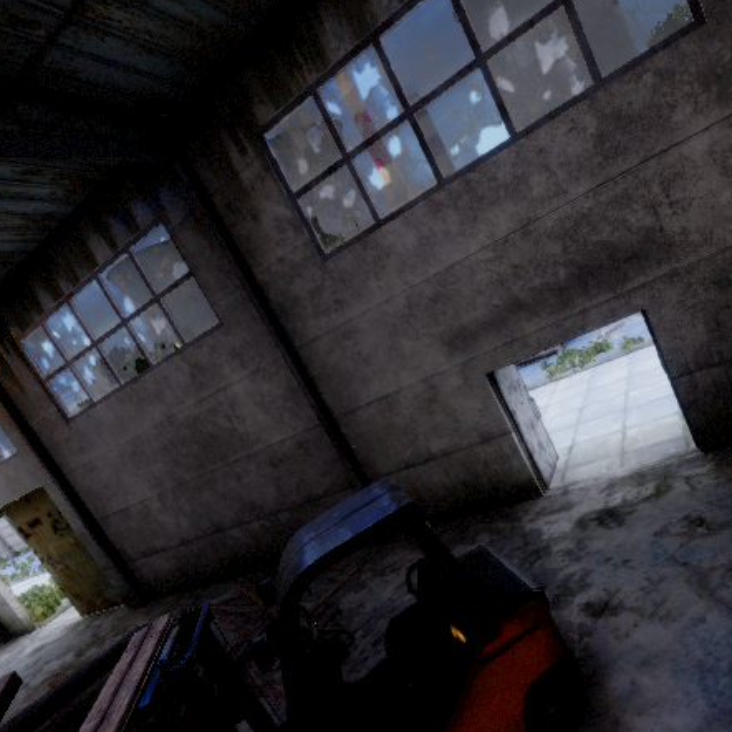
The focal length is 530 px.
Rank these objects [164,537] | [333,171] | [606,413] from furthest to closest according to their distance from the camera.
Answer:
[164,537]
[606,413]
[333,171]

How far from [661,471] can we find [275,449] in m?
6.74

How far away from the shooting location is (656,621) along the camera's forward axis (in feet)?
14.7

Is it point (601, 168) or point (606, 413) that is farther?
point (606, 413)

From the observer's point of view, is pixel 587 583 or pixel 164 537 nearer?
pixel 587 583

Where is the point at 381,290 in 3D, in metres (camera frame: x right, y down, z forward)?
(0.28, -1.12, 8.28)

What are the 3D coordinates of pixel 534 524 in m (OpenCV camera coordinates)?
(2.48, 2.33, 7.37)

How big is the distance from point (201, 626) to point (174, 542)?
936 cm

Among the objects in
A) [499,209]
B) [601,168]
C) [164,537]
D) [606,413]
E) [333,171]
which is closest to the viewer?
[601,168]

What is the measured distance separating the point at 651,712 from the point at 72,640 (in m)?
15.2

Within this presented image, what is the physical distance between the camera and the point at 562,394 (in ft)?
42.4

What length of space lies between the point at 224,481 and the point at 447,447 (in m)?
5.11

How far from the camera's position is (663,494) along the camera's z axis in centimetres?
636

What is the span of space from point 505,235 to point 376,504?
14.9 ft

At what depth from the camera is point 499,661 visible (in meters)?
3.75

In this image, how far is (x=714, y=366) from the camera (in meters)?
6.41

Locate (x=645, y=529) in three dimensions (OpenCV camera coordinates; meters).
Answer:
(3.36, 1.96, 5.88)

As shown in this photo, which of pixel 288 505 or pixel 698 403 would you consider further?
pixel 288 505

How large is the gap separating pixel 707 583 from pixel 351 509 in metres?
3.51

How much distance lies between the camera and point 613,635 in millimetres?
4601

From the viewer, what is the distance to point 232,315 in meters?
9.73

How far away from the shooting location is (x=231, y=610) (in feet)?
33.2

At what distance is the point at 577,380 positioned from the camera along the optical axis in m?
13.5
